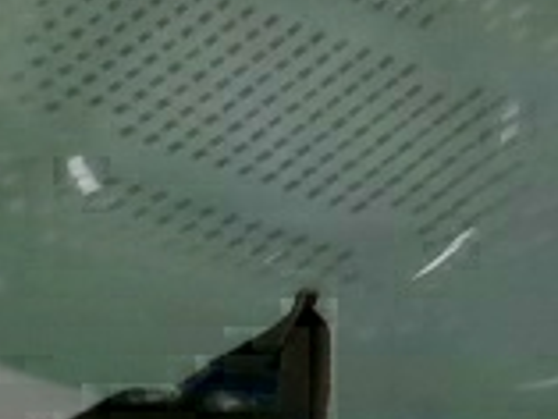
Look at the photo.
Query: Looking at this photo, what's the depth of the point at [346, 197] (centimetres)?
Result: 33.6
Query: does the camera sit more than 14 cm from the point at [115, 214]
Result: yes
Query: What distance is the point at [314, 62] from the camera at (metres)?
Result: 0.328
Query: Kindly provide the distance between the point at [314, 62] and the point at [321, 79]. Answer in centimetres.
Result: 0.6
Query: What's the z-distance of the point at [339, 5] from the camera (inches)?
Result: 12.8
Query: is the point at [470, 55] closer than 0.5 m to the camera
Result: yes
